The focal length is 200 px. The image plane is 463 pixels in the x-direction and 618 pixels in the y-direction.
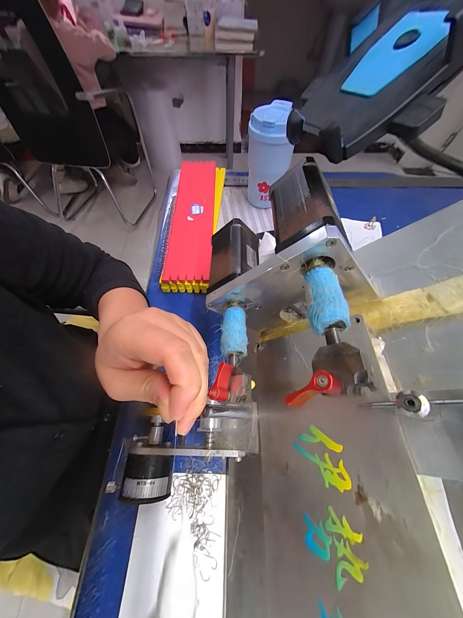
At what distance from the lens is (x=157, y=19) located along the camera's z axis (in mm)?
995

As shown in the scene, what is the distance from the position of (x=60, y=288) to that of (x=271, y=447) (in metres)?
0.28

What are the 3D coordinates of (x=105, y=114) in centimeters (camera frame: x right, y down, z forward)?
(-71.2, -110.2, 114.4)

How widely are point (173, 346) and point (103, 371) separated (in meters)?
0.07

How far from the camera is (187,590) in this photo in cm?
8.1

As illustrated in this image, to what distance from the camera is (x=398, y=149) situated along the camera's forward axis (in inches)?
76.68

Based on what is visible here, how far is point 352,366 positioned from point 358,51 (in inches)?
8.04

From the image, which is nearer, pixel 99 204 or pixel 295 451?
pixel 295 451

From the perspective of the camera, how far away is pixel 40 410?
200 millimetres

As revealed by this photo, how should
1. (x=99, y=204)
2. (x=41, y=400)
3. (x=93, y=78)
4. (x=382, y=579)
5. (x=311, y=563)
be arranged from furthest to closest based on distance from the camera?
(x=99, y=204), (x=93, y=78), (x=41, y=400), (x=311, y=563), (x=382, y=579)

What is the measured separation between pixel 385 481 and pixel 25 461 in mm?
291

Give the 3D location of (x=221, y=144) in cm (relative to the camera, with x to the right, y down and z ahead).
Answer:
(-8.0, -127.1, 156.5)

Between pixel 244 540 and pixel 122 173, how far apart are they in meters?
1.81

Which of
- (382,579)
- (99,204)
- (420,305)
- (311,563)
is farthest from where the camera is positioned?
(99,204)

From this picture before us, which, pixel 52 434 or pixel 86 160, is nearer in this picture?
pixel 52 434

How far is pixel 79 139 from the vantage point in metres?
0.94

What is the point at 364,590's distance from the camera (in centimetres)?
10.4

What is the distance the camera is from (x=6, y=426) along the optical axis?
0.578 ft

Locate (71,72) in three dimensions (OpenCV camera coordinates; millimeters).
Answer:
(-618, -914, 784)

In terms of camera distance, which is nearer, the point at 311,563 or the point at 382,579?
the point at 382,579

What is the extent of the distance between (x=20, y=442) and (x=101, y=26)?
1.76 metres

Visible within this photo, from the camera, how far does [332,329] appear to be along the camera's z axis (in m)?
0.11

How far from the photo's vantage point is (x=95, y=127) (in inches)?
35.73
